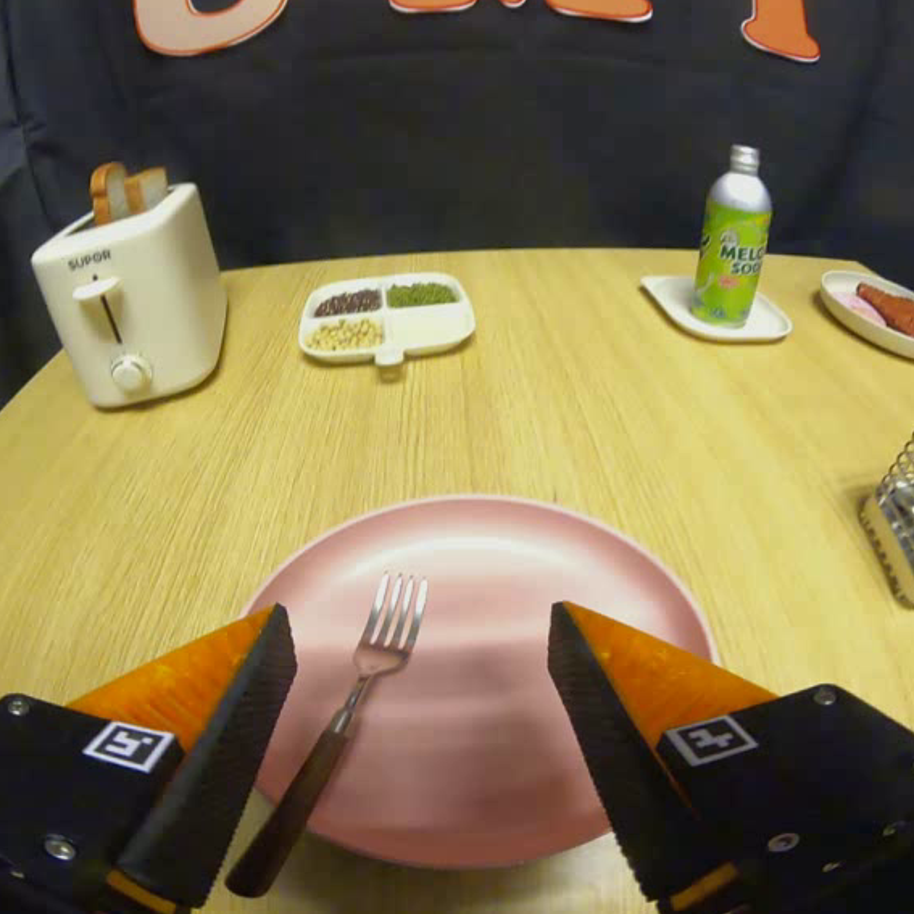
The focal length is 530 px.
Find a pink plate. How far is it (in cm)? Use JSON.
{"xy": [505, 560], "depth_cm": 25.3}
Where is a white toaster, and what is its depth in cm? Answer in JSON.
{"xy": [134, 294], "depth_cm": 35.6}
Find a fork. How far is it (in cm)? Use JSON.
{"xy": [344, 705], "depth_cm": 18.3}
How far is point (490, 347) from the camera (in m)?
0.461
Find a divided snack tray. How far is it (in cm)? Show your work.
Location: (387, 318)
Endpoints: (299, 331), (473, 311)
Size in the image = √((473 - 299)² + (331 - 311)²) = 175 px
Physical size ≈ 16.6 cm
Distance from the camera = focal length · physical size / size in the image = 530 · 16.6 / 175 = 50.3 cm
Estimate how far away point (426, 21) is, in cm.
51.6
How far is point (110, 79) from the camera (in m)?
0.567
